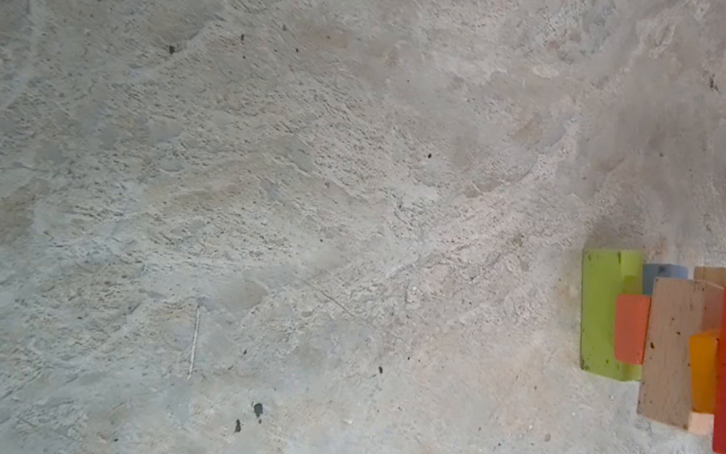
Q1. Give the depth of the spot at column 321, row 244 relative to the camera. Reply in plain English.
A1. That's 24.2 cm.

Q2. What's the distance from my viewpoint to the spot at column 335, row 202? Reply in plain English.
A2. Maybe 24.4 cm.

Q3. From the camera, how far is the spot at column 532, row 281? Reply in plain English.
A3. Roughly 27.7 cm from the viewpoint.

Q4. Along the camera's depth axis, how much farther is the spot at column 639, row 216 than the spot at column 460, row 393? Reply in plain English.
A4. Depth difference is 4.0 cm.

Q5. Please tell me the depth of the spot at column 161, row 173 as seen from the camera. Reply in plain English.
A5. The spot at column 161, row 173 sits about 22.4 cm away.

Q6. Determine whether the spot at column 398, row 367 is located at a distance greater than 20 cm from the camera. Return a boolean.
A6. True

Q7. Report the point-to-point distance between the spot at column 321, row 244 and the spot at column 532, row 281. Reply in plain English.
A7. They're about 10.9 cm apart.

